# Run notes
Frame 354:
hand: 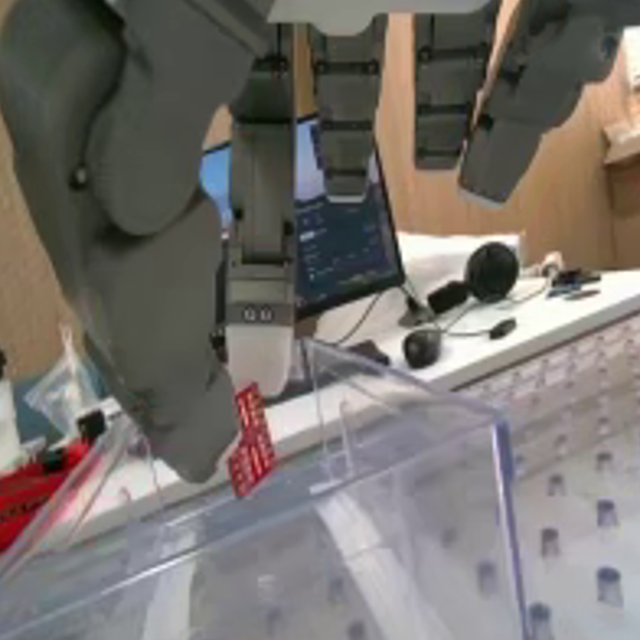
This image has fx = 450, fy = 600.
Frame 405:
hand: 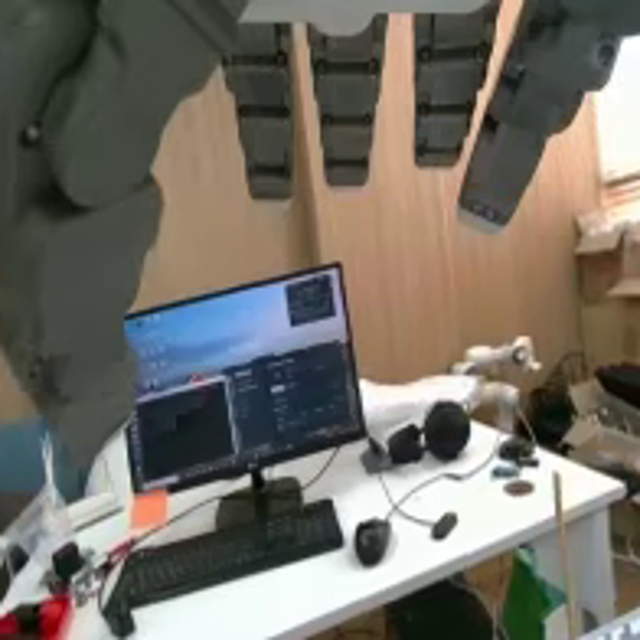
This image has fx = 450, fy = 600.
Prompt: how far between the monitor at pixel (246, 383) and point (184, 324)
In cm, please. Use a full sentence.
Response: The straight-line distance between the monitor at pixel (246, 383) and point (184, 324) is 17.7 cm.

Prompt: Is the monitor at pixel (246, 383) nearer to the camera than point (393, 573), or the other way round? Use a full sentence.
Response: Comparing point (393, 573) with the monitor at pixel (246, 383), the nearer to the camera is point (393, 573).

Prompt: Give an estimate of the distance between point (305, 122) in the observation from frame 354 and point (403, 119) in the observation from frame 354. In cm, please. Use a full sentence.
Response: The distance from point (305, 122) in the observation from frame 354 to point (403, 119) in the observation from frame 354 is 181.7 cm.

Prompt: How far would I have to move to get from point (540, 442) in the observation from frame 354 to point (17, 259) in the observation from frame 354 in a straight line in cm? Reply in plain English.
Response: Straight-line distance, point (540, 442) in the observation from frame 354 to point (17, 259) in the observation from frame 354: 268.7 cm.

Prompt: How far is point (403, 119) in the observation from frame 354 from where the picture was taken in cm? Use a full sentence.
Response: Looking through the camera, point (403, 119) in the observation from frame 354 is about 263.9 cm away.

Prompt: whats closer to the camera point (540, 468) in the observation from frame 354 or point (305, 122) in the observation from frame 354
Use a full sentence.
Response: Depth-wise, of point (540, 468) in the observation from frame 354 and point (305, 122) in the observation from frame 354, the nearer is point (540, 468) in the observation from frame 354.

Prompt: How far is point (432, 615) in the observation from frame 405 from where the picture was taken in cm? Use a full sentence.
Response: The z-distance from the camera to point (432, 615) in the observation from frame 405 is 105.1 cm.

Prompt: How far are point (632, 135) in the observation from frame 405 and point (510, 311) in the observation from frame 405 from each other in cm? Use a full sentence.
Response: A string stretched from point (632, 135) in the observation from frame 405 to point (510, 311) in the observation from frame 405 would measure 123.8 cm.

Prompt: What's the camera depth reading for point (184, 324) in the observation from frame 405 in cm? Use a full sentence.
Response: Point (184, 324) in the observation from frame 405 lies at roughly 103.4 cm from the camera.

